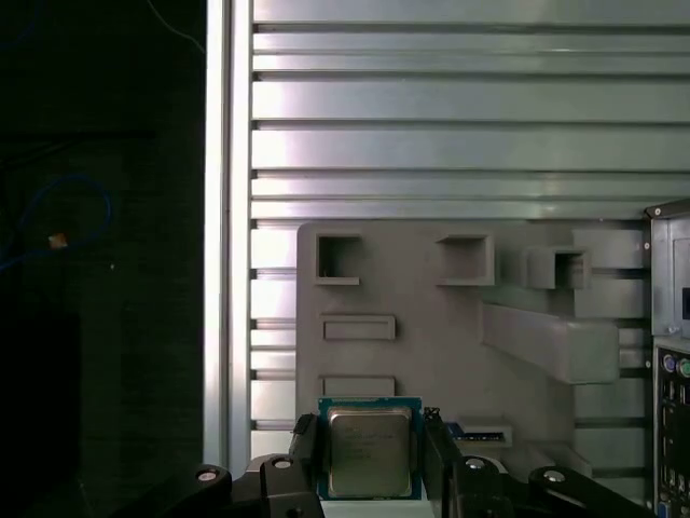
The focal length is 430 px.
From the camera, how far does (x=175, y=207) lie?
1.20 meters

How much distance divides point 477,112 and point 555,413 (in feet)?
0.81

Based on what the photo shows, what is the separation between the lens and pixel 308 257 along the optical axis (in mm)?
333

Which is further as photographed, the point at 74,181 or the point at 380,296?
the point at 74,181

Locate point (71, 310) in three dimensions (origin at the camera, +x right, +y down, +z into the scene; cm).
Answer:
(-77.3, 13.1, 119.3)

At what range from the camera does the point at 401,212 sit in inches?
13.44

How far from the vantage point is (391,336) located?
32.1 cm

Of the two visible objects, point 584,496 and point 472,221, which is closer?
point 584,496

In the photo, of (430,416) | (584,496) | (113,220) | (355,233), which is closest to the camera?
(584,496)

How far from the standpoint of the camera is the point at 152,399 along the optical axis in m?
1.18

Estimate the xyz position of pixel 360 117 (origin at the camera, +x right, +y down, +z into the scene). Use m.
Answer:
(0.012, -0.118, 0.343)

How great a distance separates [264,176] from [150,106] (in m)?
1.07

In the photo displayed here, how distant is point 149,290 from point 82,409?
37.9cm

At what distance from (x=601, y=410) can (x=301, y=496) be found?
334 millimetres

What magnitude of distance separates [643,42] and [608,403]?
29.4cm

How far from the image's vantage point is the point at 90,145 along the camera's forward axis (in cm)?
121.0

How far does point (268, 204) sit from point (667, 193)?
323 millimetres

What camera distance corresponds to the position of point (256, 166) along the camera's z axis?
341mm

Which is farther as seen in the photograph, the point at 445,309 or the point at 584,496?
the point at 445,309

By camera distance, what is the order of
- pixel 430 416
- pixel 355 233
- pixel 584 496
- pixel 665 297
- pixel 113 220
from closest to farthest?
pixel 584 496 < pixel 430 416 < pixel 355 233 < pixel 665 297 < pixel 113 220

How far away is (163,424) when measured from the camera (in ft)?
3.87

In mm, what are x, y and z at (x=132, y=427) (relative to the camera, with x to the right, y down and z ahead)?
(-595, 457, 1179)

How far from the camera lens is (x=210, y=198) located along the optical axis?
339 mm
